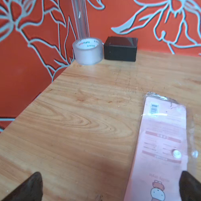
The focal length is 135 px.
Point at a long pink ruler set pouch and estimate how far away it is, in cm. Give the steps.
Location: (161, 152)
Edge pixels: (133, 158), (196, 170)
Size in the image = sqrt((196 - 133)^2 + (170 - 158)^2) = 64 px
Physical size ≈ 9.3 cm
Distance = focal length * physical size / size in the image = 135 * 9.3 / 64 = 19.6 cm
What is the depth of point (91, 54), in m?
0.41
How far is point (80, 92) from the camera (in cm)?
34.1
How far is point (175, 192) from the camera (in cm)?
17.5
